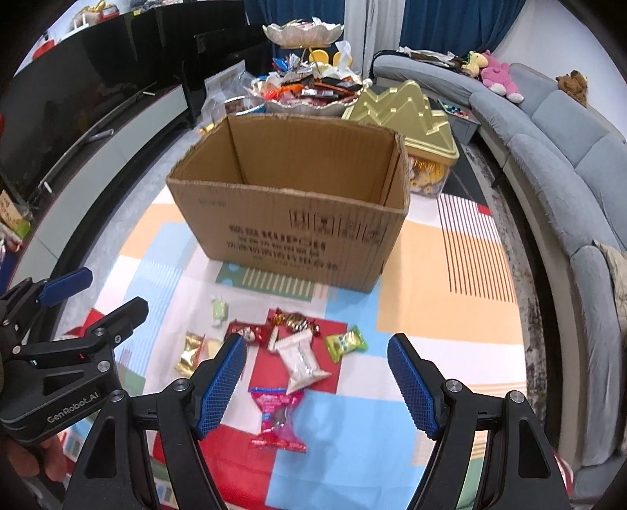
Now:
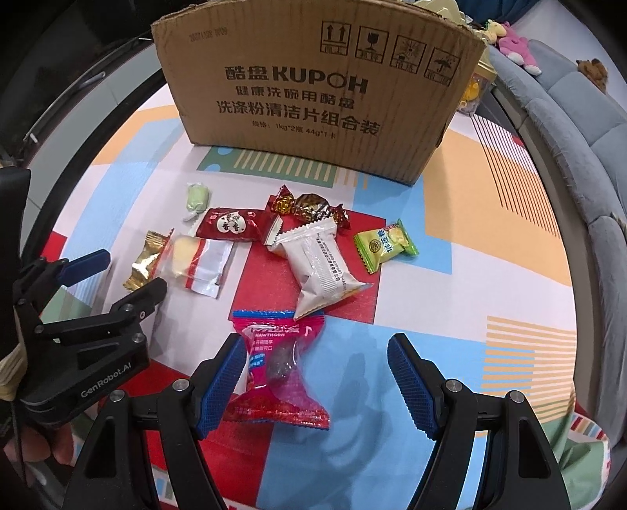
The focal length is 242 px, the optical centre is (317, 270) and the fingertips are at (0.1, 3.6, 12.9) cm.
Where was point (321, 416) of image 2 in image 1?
[301, 446]
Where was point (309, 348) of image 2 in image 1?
[295, 409]
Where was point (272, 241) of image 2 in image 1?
[272, 347]
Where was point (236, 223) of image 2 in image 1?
[249, 335]
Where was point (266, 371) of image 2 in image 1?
[271, 422]
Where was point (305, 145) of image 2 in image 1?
[291, 271]
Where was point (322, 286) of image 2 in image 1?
[300, 378]
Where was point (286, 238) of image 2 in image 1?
[280, 345]
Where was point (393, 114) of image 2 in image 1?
[345, 260]
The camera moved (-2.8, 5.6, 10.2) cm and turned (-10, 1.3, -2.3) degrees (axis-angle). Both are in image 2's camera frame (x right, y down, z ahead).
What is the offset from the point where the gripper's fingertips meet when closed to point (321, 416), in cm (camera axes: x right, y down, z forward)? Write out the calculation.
In image 1: (301, 446)
Lens distortion: too large to triangulate
Depth by eye ≈ 11.1 cm
Right of the camera ≈ 0.2 cm
Down from the camera ≈ 7.7 cm
Offset = (right, down, depth) − fingertips = (0.2, 7.7, 11.1) − (0.1, 3.6, 12.9) = (0.1, 4.1, -1.8) cm
If I closed now, would that point be between the fingertips? no
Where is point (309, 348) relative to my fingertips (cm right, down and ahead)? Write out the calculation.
In image 1: (295, 409)
Lens distortion: too large to triangulate
Depth by eye ≈ 14.9 cm
Right of the camera ≈ -0.5 cm
Down from the camera ≈ 5.0 cm
Offset = (right, down, depth) − fingertips = (-0.5, 5.0, 14.9) − (0.1, 3.6, 12.9) = (-0.6, 1.4, 2.0) cm
If I closed now, would that point be between the fingertips? no
